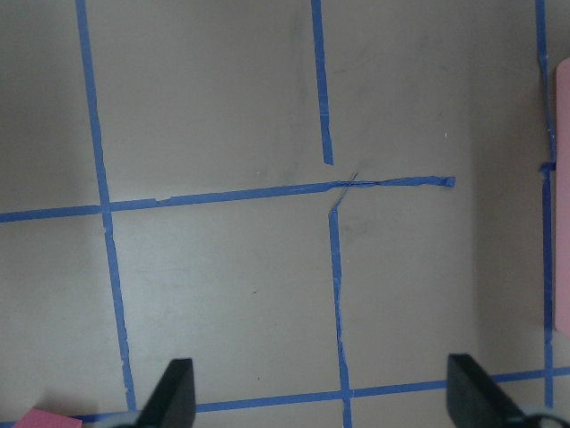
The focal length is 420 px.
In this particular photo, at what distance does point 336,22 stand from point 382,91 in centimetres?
8.5

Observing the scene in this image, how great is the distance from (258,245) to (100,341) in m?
0.208

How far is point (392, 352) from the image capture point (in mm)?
473

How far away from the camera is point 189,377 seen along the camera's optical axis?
0.140m

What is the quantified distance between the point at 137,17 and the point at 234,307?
1.061 feet

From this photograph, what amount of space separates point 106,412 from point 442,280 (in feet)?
1.347

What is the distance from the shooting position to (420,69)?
1.449ft

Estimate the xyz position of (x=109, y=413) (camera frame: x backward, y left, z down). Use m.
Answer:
(-0.474, 0.201, 0.228)

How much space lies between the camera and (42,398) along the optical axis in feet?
1.547

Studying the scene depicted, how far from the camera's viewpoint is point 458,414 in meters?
0.135

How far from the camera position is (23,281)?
0.458 metres

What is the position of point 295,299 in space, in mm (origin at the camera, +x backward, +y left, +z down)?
(-465, -12, 95)

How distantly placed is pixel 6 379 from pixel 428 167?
529 mm

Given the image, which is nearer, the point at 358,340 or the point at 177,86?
the point at 177,86

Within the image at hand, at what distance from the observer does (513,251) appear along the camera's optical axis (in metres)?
0.465

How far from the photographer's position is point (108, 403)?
0.473 m

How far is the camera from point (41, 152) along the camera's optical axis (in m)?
0.443

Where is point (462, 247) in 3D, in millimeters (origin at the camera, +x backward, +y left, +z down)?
(-463, -198, 37)

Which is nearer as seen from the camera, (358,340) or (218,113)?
(218,113)

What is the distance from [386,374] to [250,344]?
160mm
